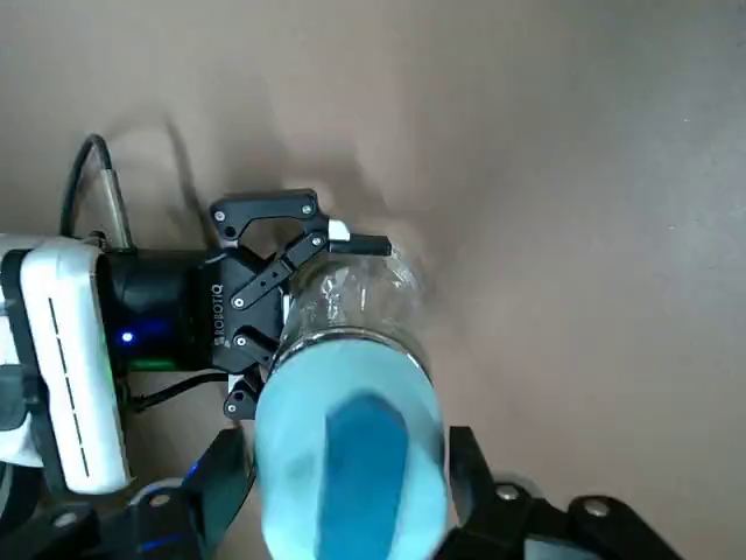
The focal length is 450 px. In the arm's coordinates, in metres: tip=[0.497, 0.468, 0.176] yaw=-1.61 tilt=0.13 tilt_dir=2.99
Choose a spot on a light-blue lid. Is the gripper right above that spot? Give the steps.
Light-blue lid: at (349, 455)
Spot straight below the gripper: (349, 440)
Error right in the picture ≈ 0.003 m
Error up in the picture ≈ 0.022 m (measured parallel to the ground, though from here the point appears below the landing spot)
Picture right, in the arm's axes = (cos(yaw), sin(yaw)) = (cos(-1.61), sin(-1.61)) = (-0.039, -0.999)
Picture up, in the arm's axes = (-sin(yaw), cos(yaw)) = (0.999, -0.039)
Move = error right × picture right + error up × picture up = 0.003 × (-0.039, -0.999) + 0.022 × (0.999, -0.039) = (0.022, -0.004) m
Target = tip + move = (0.497, 0.468) + (0.022, -0.004) = (0.519, 0.464) m
Length of the move = √(0.022² + (-0.004)²) = 0.022 m
Lined up (within 0.02 m)? 0.022 ≥ 0.02, so no
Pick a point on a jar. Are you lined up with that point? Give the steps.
Jar: at (356, 298)
Spot straight below the gripper: (349, 440)
Error right in the picture ≈ 0.001 m
Error up in the picture ≈ 0.036 m
Picture right, in the arm's axes = (cos(yaw), sin(yaw)) = (cos(-1.61), sin(-1.61)) = (-0.039, -0.999)
Picture up, in the arm's axes = (-sin(yaw), cos(yaw)) = (0.999, -0.039)
Move = error right × picture right + error up × picture up = 0.001 × (-0.039, -0.999) + 0.036 × (0.999, -0.039) = (0.036, -0.002) m
Target = tip + move = (0.497, 0.468) + (0.036, -0.002) = (0.533, 0.466) m
Length of the move = √(0.036² + (-0.002)²) = 0.036 m
Lined up (within 0.02 m)? 0.036 ≥ 0.02, so no
